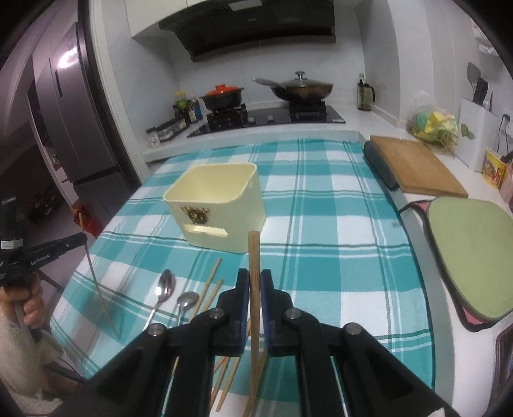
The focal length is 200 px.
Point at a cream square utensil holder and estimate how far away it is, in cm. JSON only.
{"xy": [221, 205], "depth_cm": 29.2}
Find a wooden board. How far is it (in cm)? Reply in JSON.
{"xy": [417, 166], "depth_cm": 34.7}
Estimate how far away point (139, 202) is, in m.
0.603
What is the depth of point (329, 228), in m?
0.371
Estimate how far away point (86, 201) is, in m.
1.219
